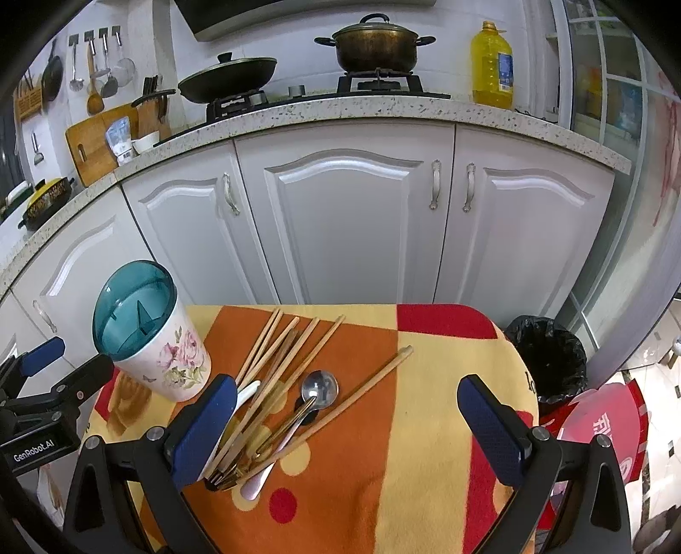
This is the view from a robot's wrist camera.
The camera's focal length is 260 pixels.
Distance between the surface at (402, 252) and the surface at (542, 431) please 56.5 cm
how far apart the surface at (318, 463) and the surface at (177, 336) 18.7 cm
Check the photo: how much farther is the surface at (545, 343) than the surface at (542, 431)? 52.7 cm
